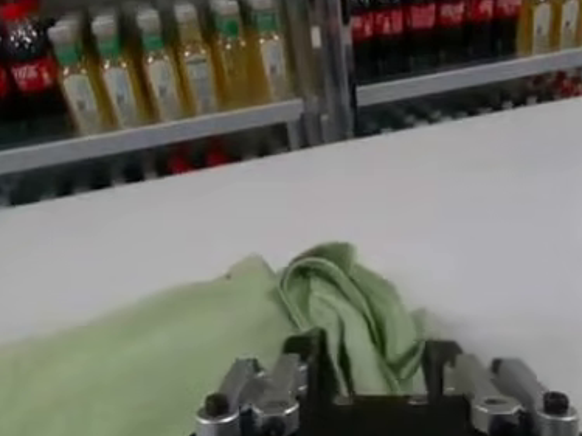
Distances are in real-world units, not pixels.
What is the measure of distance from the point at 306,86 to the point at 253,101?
117mm

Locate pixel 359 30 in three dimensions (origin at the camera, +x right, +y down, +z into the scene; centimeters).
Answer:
(13.9, -37.8, 102.9)

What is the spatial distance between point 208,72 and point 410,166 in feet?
2.116

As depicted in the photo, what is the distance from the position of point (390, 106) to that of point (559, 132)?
869 mm

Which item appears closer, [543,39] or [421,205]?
[421,205]

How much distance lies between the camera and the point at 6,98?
948 mm

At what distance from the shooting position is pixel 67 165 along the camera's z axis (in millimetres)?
1241

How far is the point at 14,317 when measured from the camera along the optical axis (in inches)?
12.99

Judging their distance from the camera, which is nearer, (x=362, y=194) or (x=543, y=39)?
(x=362, y=194)

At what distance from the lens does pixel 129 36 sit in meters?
0.998

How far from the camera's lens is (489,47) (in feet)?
3.666

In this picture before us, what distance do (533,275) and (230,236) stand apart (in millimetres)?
211

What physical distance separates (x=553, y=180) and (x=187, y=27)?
77.1 cm

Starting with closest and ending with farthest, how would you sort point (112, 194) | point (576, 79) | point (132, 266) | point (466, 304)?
point (466, 304)
point (132, 266)
point (112, 194)
point (576, 79)

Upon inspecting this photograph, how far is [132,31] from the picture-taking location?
997mm

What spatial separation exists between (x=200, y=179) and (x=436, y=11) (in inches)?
31.79

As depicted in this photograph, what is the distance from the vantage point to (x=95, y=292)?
13.51 inches

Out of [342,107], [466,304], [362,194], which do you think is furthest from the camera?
[342,107]

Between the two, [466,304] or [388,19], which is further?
[388,19]

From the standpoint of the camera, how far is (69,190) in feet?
3.927

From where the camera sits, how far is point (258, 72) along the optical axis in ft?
3.377

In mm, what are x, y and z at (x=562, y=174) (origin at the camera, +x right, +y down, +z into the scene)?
(228, -37, 409)

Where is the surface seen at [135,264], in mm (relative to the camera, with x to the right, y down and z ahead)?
(-107, 33, 369)
